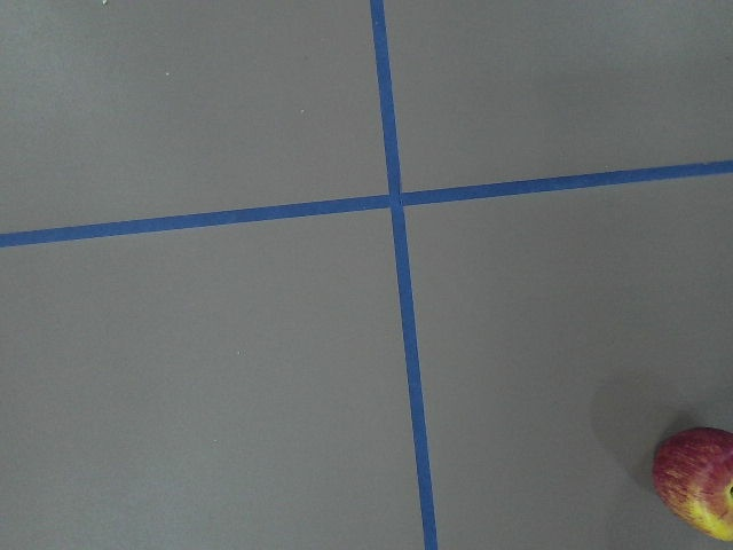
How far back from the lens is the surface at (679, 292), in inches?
Its depth is about 16 in.

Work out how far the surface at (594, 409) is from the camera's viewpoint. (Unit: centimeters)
It's roughly 40 cm from the lens.

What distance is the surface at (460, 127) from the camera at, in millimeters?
Maybe 399 mm.

